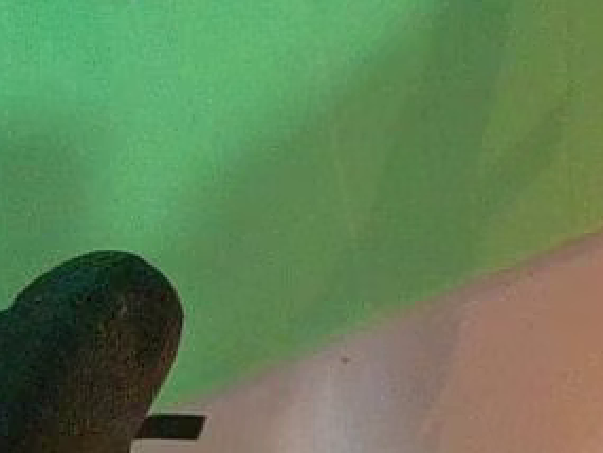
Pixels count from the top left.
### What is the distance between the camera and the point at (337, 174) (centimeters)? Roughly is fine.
Roughly 39 cm

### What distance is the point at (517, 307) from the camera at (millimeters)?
Roughly 488 mm

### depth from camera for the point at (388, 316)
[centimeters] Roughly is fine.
Roughly 45 cm

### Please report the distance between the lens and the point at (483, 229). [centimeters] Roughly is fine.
Roughly 44 cm

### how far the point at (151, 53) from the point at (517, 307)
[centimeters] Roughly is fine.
Roughly 27 cm

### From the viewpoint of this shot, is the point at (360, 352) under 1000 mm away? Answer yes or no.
Yes

